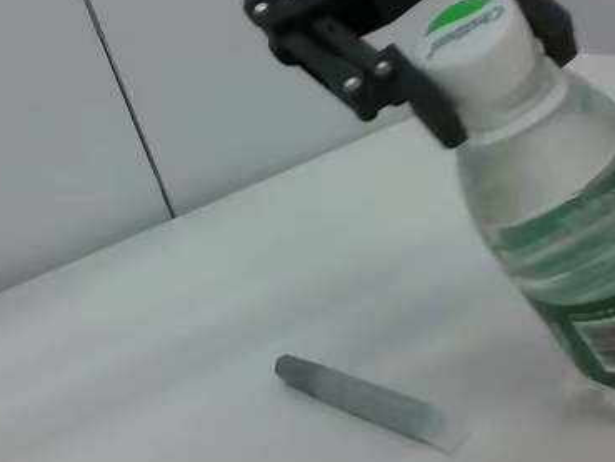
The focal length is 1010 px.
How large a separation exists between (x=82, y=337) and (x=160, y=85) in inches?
10.89

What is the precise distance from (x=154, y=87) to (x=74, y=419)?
0.384 metres

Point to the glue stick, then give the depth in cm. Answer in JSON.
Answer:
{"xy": [369, 401], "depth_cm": 44.2}

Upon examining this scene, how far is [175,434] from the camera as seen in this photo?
1.613ft

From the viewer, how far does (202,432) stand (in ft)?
1.582

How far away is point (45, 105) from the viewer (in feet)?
2.730

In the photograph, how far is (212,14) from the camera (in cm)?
86.3

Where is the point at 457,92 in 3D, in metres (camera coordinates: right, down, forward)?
(0.048, -0.044, 0.323)

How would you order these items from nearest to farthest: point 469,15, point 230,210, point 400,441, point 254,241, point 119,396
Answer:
point 469,15, point 400,441, point 119,396, point 254,241, point 230,210

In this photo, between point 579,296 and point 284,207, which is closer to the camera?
point 579,296

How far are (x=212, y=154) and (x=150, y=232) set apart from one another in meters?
0.090

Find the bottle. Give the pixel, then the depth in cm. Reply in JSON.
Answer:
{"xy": [585, 244], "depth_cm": 34.3}

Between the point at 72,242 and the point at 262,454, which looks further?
the point at 72,242

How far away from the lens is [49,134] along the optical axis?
0.837 m

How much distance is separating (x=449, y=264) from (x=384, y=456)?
18.6 cm

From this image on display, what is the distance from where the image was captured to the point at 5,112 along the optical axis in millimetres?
823

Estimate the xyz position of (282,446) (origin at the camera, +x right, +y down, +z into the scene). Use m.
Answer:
(-0.011, 0.094, 0.447)

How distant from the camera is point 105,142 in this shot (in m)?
0.854

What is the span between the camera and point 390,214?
69.3cm
